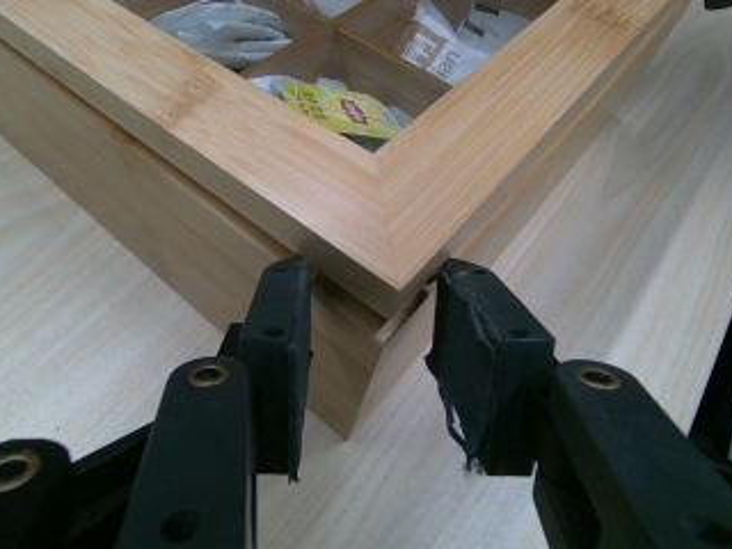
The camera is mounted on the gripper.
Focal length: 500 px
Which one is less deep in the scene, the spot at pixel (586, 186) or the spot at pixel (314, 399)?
It's the spot at pixel (314, 399).
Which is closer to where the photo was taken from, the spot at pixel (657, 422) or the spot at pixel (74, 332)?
The spot at pixel (657, 422), by the look of it.
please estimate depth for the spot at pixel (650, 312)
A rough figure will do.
21 centimeters or so.
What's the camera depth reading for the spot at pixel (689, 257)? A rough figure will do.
22 centimeters, roughly.
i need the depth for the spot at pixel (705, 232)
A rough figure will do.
It's roughly 23 centimeters from the lens.
